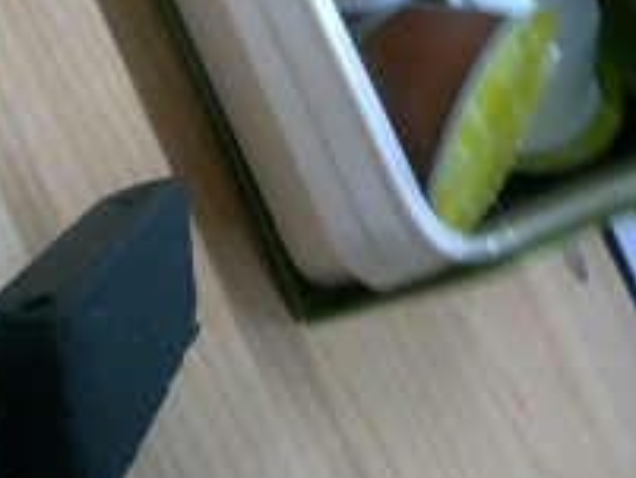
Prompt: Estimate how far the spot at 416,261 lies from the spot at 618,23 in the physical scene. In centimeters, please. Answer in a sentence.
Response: The 3D distance between the spot at 618,23 and the spot at 416,261 comes to 7.3 cm.

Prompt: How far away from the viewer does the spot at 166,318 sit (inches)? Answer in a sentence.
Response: The depth of the spot at 166,318 is 3.7 in.

